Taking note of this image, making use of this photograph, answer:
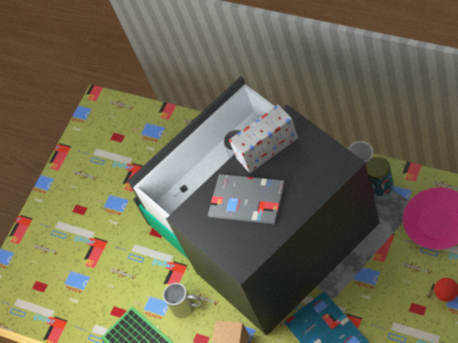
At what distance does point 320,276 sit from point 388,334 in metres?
0.257

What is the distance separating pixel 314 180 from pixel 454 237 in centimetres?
48.1

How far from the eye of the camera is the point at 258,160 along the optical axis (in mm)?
3185

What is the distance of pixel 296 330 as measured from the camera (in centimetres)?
330.0

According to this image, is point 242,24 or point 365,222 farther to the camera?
point 242,24

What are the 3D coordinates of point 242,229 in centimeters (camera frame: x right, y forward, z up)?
(3.7, 311.9, -15.3)

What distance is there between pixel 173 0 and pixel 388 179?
933 millimetres

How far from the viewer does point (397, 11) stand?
4.632m

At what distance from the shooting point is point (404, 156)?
4.044 meters

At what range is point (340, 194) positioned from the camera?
10.292 feet

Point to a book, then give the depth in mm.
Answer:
[246, 199], 3151 mm

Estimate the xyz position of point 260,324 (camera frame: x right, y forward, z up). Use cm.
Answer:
(8.6, 325.7, -42.3)

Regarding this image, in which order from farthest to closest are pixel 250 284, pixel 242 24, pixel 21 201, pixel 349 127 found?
pixel 21 201
pixel 349 127
pixel 242 24
pixel 250 284

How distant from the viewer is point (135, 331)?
3.403 meters

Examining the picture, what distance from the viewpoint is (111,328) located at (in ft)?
11.248

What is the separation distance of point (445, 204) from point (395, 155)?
2.236ft

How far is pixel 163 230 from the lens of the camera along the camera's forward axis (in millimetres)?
3455

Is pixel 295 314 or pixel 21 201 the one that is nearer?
pixel 295 314

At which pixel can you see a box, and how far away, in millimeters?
(263,138), 3129 millimeters
